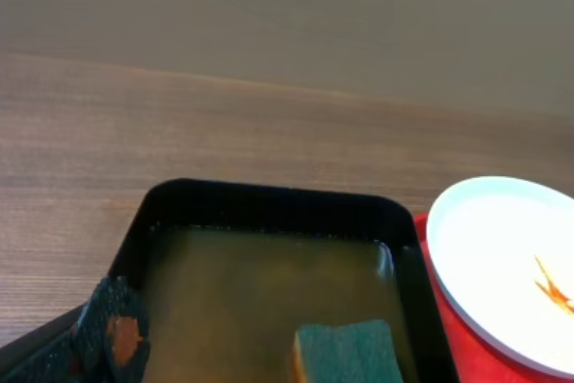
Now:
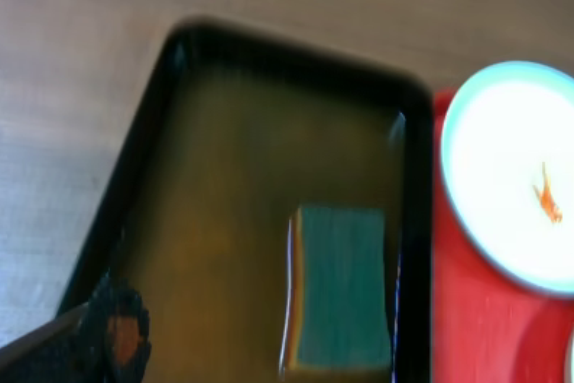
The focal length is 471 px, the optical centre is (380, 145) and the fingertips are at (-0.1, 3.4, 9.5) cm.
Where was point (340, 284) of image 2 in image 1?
out of view
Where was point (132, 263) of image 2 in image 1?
out of view
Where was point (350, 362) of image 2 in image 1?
out of view
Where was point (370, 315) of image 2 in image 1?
out of view
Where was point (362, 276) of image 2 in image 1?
out of view
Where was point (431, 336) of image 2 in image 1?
out of view
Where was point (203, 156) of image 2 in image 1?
[185, 308]
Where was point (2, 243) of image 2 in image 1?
out of view
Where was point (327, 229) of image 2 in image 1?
[329, 345]
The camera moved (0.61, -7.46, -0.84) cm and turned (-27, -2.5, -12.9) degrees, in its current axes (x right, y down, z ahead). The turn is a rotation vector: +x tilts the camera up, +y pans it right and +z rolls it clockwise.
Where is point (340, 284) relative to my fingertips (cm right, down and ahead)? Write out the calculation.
Match in image 1: out of view, so can't triangulate
Estimated depth ≈ 26.9 cm
Right of the camera = (x − centre x) × depth ÷ focal length = (340 − 380) × 26.9 ÷ 471 = -2.3 cm
Down from the camera = (y − centre y) × depth ÷ focal length = (284 − 145) × 26.9 ÷ 471 = 7.9 cm
From the fingertips = (right, down, depth) − fingertips = (-2.3, 7.9, 26.9) − (-0.1, 3.4, 9.5) = (-2.2, 4.5, 17.4) cm
Would the fingertips close on that exact spot? no
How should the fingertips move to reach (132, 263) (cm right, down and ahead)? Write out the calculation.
Match in image 1: out of view, so can't triangulate
Estimated depth ≈ 26.2 cm
Right of the camera = (x − centre x) × depth ÷ focal length = (132 − 380) × 26.2 ÷ 471 = -13.8 cm
Down from the camera = (y − centre y) × depth ÷ focal length = (263 − 145) × 26.2 ÷ 471 = 6.6 cm
From the fingertips = (right, down, depth) − fingertips = (-13.8, 6.6, 26.2) − (-0.1, 3.4, 9.5) = (-13.7, 3.2, 16.7) cm
Would the fingertips close on that exact spot? no
